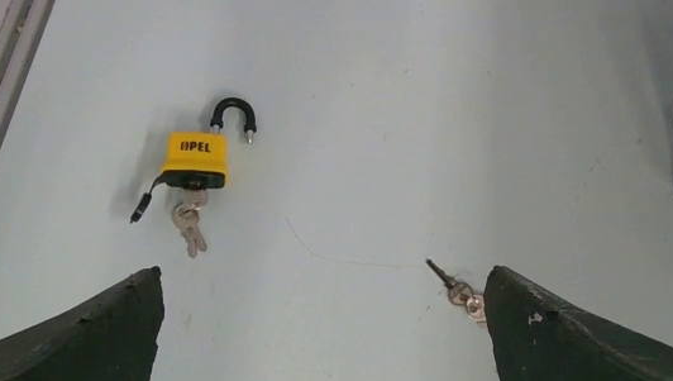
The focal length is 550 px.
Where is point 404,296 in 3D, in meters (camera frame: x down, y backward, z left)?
(0.081, -0.414, -0.052)

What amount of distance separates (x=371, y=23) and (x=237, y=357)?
0.31 metres

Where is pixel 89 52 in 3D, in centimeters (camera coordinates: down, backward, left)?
(-11.4, -45.2, 20.5)

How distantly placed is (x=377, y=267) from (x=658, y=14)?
0.38 metres

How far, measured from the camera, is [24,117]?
1.402 ft

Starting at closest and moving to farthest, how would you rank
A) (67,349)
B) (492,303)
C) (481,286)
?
(67,349) < (492,303) < (481,286)

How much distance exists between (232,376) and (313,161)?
17.6cm

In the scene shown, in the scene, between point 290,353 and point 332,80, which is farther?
point 332,80

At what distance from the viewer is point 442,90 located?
478mm

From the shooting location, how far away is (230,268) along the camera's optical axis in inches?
15.98

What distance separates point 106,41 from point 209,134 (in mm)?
133

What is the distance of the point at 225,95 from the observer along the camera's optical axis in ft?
1.49

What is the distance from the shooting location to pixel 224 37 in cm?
47.1

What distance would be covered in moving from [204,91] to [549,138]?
296mm

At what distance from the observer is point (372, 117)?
1.514ft

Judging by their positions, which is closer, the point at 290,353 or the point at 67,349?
the point at 67,349

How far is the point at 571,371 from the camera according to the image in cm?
9.6

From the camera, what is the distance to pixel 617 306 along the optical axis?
42.9 cm

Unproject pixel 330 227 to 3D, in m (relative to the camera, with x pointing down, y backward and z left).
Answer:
(0.029, -0.425, 0.005)

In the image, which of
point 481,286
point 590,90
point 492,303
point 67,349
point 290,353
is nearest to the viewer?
point 67,349

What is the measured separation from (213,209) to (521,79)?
29.3 centimetres

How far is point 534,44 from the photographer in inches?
19.85
